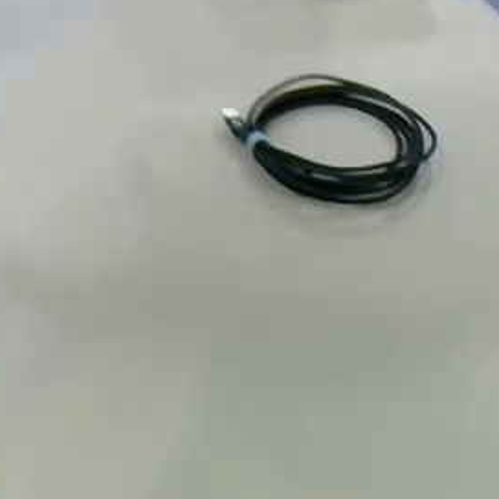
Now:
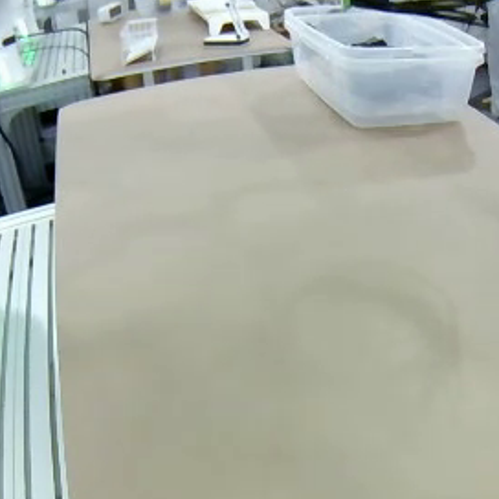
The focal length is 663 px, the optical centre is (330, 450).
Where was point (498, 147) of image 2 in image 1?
[468, 16]
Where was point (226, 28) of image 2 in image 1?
out of view
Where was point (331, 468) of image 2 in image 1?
[258, 422]
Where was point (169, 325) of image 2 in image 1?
[84, 240]
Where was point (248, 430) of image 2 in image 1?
[168, 373]
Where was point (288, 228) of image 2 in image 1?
[223, 112]
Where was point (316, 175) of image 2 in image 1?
[258, 45]
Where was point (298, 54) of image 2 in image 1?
out of view
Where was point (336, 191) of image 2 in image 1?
[280, 66]
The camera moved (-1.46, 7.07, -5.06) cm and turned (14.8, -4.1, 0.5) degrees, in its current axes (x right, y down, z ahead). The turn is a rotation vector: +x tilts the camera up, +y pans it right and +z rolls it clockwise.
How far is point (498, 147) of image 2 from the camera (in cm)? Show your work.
Match in image 1: (468, 16)
Lens distortion: too large to triangulate
Depth ≈ 78.5 cm
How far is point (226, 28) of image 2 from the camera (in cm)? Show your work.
Match in image 1: out of view, so can't triangulate
Depth ≈ 183.6 cm
